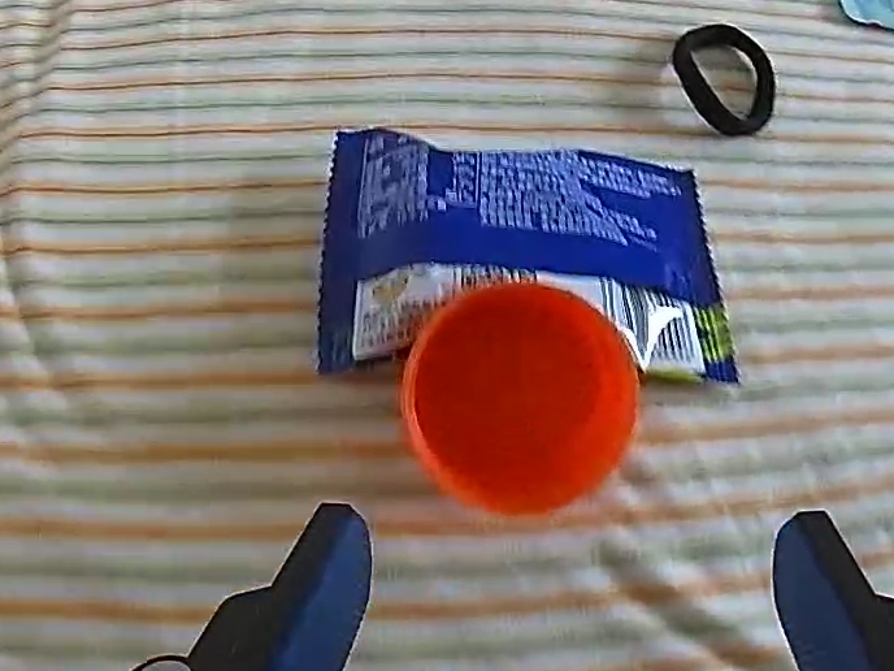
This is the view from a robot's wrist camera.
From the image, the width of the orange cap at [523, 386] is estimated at 5 centimetres.
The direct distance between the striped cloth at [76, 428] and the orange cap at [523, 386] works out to 11 centimetres.
